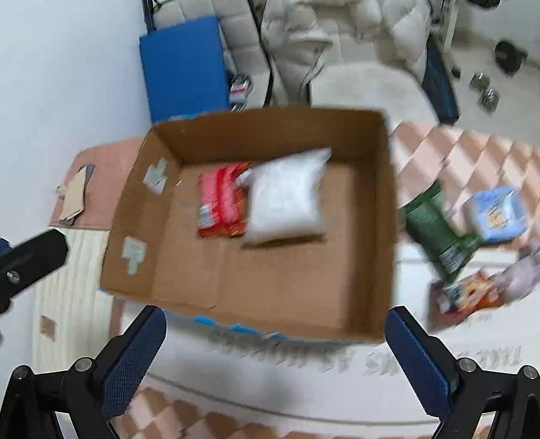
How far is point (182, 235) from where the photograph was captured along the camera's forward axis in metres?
0.39

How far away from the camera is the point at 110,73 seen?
0.64 meters

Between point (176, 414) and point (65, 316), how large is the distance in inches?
13.15

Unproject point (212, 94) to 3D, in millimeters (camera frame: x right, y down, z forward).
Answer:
(-197, -427, 811)

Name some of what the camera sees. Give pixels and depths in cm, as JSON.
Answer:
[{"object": "tablecloth", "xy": [320, 387], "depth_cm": 28.2}]

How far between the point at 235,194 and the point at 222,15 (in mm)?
794

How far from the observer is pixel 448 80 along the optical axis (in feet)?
3.47

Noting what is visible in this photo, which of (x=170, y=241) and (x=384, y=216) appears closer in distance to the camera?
(x=384, y=216)

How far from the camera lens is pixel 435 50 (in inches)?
43.74

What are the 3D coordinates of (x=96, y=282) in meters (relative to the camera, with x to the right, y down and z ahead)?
(-0.340, 0.119, 0.419)

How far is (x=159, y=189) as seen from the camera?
39.1 cm

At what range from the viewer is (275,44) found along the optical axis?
784 millimetres

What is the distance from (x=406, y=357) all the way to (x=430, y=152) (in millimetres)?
373

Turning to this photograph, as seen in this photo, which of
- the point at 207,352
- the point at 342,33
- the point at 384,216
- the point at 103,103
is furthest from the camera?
the point at 342,33

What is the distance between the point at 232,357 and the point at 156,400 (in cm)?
16.5

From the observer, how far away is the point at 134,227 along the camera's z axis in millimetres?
343

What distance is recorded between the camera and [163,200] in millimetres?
403
